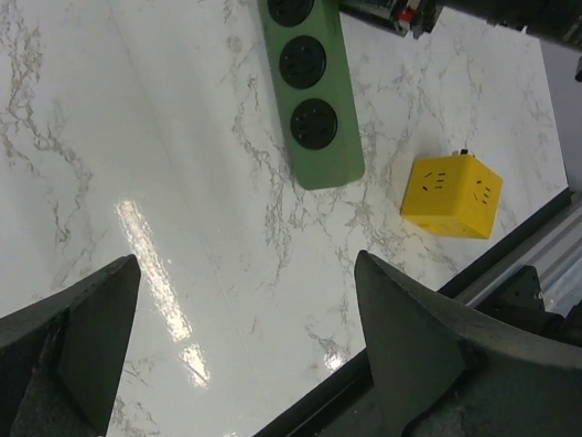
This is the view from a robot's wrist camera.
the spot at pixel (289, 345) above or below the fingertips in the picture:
below
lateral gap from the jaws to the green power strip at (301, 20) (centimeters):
3.8 to the right
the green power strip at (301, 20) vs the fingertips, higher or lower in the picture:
higher
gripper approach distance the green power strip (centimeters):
21.4
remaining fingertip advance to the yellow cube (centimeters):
16.6
